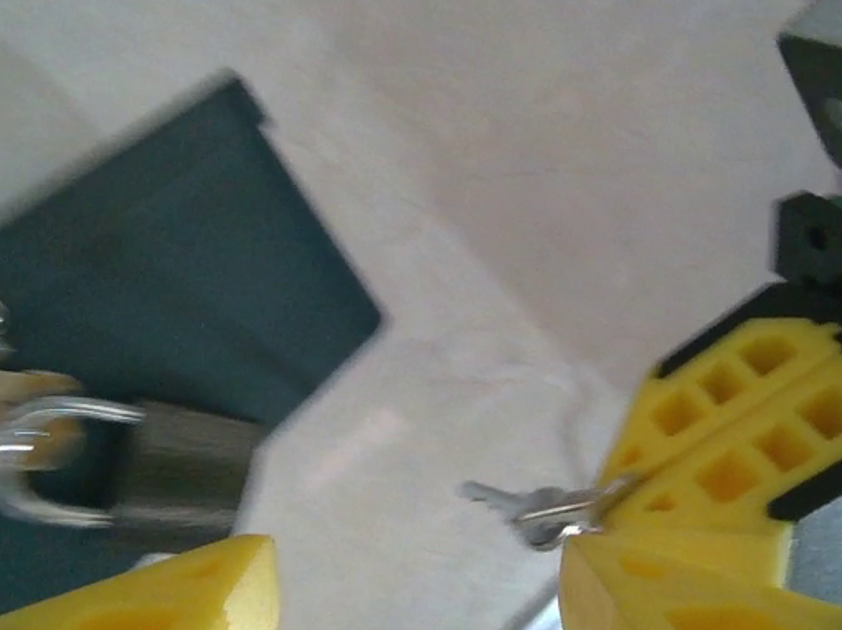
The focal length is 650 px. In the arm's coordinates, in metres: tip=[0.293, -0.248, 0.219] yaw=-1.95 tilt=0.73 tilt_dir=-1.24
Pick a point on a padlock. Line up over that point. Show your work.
Padlock: pixel (180, 485)
Going straight down, the gripper lands at: (261, 482)
Error right in the image ≈ -0.018 m
Error up in the image ≈ 0.002 m
Image right, in the arm's axes = (cos(yaw), sin(yaw)) = (cos(-1.95), sin(-1.95)) = (-0.370, -0.929)
Image up, in the arm's axes = (-sin(yaw), cos(yaw)) = (0.929, -0.370)
Move = error right × image right + error up × image up = -0.018 × (-0.370, -0.929) + 0.002 × (0.929, -0.370) = (0.009, 0.016) m
New position = tip + move = (0.293, -0.248) + (0.009, 0.016) = (0.302, -0.232) m
Length of the move = √(0.009² + 0.016²) = 0.018 m
Lined up to begin with (within 0.02 m)? 0.018 < 0.02, so yes
